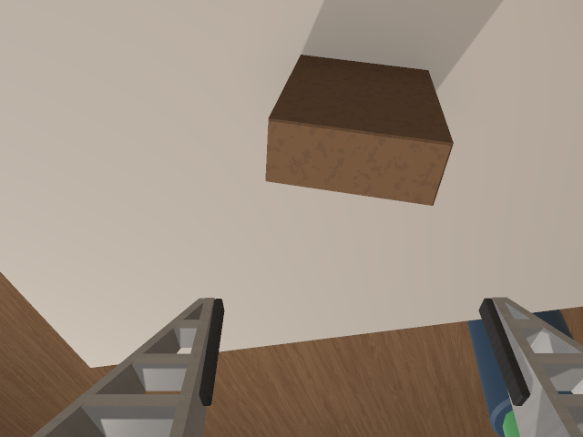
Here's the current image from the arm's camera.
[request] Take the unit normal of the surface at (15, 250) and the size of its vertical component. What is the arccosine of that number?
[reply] 0°
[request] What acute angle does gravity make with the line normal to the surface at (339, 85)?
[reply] 90°
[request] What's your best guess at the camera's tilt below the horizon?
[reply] 54°
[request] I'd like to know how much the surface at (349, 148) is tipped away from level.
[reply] 0°
